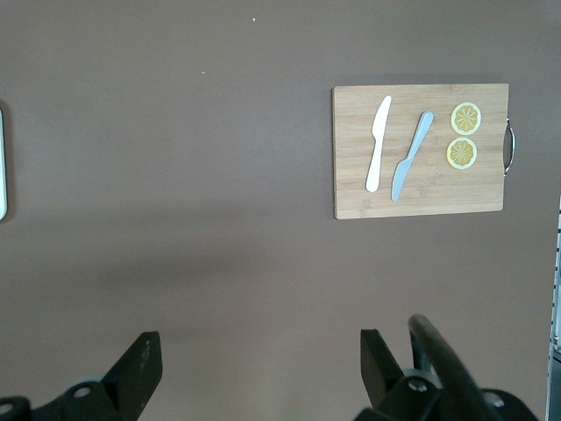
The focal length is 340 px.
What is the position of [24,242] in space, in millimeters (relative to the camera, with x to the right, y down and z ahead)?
(-462, 55, 600)

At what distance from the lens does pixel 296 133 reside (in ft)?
2.011

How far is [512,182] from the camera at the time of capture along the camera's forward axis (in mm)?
654

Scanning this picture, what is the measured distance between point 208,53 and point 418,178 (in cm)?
43.6

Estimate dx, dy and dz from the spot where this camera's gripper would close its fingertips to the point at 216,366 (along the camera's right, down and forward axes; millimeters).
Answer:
(-119, 240, 493)

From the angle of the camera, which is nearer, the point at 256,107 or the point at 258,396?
the point at 256,107

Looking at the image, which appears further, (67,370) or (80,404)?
(67,370)

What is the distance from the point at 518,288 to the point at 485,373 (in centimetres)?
19.0

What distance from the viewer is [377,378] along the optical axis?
4.81 inches

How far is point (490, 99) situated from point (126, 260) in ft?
2.386

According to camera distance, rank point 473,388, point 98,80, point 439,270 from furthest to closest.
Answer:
point 439,270 > point 98,80 > point 473,388

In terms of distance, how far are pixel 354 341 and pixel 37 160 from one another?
0.673 metres

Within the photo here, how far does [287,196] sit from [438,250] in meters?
0.317

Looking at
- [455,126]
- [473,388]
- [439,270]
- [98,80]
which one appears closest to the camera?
[473,388]

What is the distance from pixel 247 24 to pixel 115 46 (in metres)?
0.228

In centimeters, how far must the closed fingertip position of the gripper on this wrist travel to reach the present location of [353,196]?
48.6

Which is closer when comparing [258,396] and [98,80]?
[98,80]

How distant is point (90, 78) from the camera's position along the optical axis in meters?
0.574

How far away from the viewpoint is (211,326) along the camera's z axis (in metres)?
0.646

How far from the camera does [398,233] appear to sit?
650 millimetres

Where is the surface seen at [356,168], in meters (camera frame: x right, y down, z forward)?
(0.133, -0.078, 0.613)

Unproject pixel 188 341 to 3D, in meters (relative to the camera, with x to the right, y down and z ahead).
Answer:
(-0.181, 0.248, 0.646)

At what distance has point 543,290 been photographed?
69.0cm

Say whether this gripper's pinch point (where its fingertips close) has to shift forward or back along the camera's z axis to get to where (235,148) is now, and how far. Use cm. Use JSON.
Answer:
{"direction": "forward", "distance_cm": 44.4}

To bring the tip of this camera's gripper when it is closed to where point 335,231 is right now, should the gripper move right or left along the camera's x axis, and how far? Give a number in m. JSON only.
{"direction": "right", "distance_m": 0.110}

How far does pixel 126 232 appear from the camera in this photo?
24.09 inches

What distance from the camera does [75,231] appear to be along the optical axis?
0.605m
